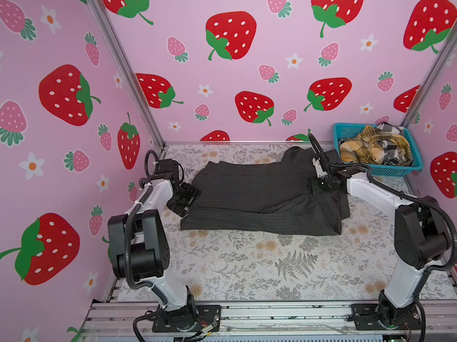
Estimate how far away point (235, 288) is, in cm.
81.1
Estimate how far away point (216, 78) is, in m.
1.02
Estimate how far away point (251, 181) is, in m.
1.07
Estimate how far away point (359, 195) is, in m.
0.64
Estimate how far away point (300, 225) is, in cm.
91.6
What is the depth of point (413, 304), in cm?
65.1
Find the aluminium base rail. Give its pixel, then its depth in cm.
(99, 321), 76.1 cm
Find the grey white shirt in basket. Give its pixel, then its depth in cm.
(393, 155), 100.5 cm
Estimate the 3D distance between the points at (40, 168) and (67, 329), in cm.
45.9
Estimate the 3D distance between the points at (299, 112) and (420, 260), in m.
0.80
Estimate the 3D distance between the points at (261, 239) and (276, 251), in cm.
7.4
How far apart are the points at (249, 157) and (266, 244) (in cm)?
43.7
